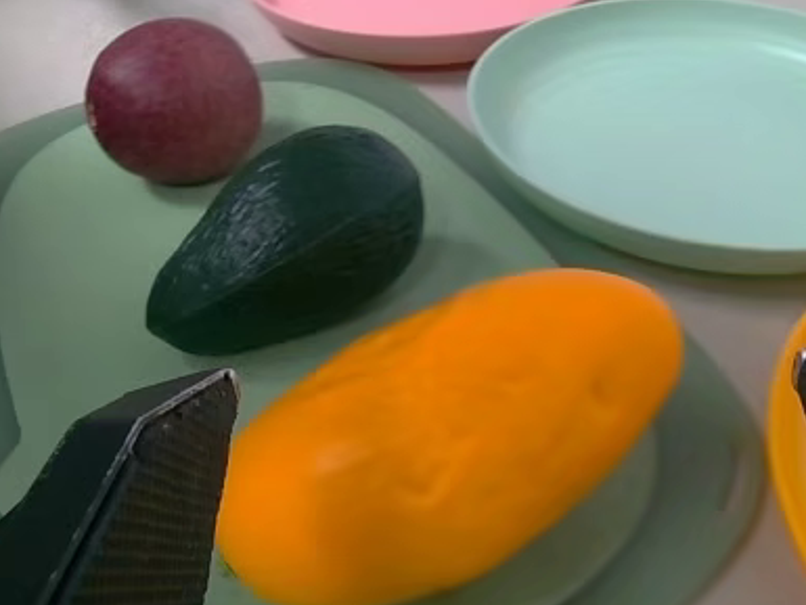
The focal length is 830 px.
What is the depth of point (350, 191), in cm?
23.0
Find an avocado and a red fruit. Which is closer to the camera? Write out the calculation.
Avocado: pixel (312, 229), depth ~ 22.6 cm
Red fruit: pixel (172, 91), depth ~ 28.1 cm
Comparison: 22.6 < 28.1
Closer: avocado
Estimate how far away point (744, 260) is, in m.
0.252
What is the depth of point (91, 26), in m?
0.426
